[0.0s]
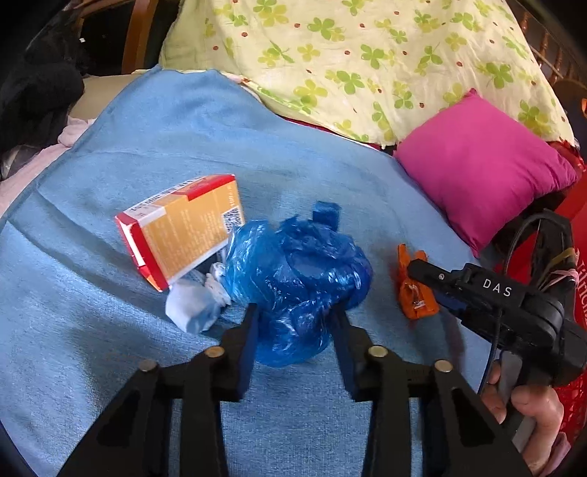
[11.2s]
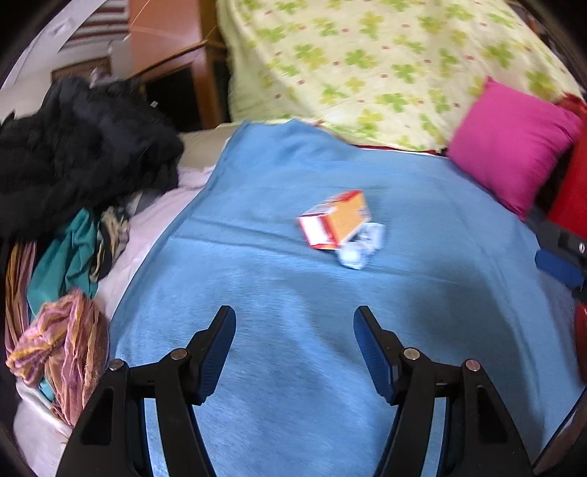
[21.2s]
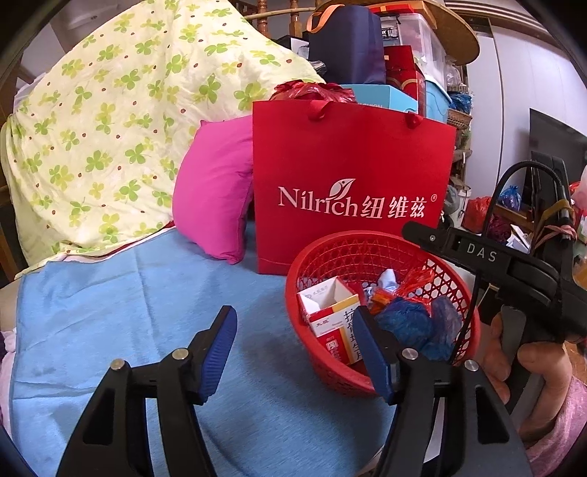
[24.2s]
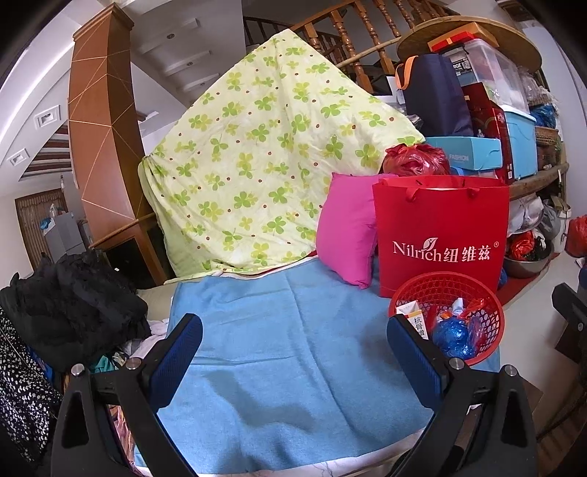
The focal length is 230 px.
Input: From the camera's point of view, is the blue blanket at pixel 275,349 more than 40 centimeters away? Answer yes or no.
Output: yes
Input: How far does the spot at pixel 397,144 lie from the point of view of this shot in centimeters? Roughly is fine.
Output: around 66 centimeters
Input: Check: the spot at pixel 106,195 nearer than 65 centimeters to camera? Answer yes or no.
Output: no
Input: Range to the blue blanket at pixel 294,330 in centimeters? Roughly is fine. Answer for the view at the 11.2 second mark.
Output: around 21 centimeters
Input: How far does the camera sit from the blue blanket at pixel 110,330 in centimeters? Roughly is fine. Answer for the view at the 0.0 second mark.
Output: around 10 centimeters
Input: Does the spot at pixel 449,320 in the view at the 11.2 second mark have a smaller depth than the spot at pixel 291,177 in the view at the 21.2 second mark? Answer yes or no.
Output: yes
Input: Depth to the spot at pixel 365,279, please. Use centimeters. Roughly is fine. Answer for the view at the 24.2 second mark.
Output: around 70 centimeters
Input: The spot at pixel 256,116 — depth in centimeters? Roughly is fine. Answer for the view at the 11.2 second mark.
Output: around 85 centimeters
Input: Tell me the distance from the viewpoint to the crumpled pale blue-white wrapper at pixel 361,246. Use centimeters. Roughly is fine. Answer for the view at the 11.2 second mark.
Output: around 25 centimeters
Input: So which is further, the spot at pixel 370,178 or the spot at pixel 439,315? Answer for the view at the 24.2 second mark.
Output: the spot at pixel 370,178
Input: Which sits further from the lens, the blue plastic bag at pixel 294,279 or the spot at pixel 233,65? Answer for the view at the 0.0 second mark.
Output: the spot at pixel 233,65
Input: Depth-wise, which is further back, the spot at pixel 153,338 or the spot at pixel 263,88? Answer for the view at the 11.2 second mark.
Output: the spot at pixel 263,88
